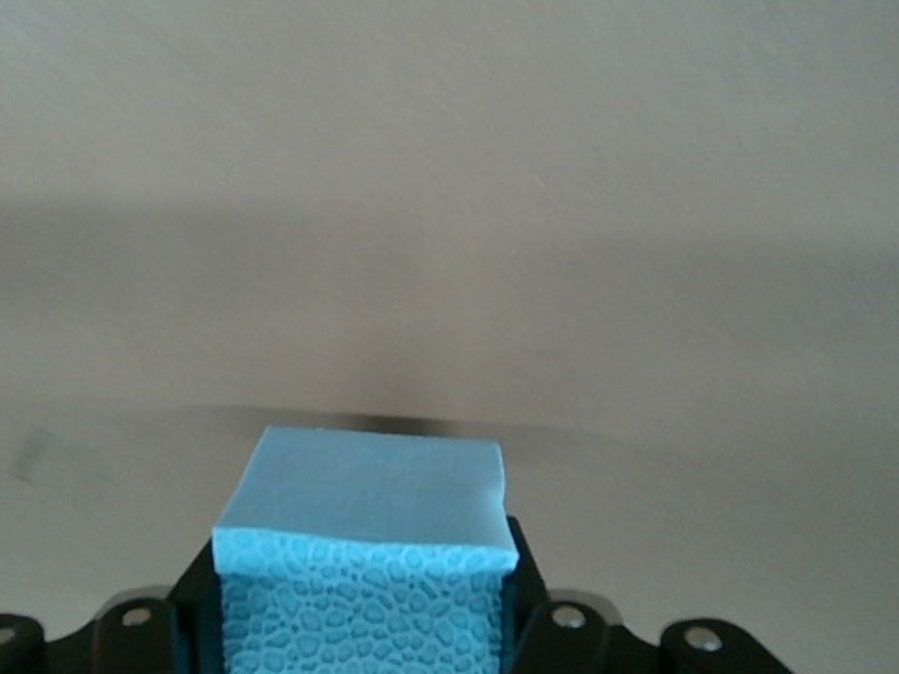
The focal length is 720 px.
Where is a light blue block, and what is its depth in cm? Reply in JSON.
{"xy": [365, 553], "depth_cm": 12.9}
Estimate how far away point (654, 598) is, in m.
0.22
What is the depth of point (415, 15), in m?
0.18
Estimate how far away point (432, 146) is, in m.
0.19
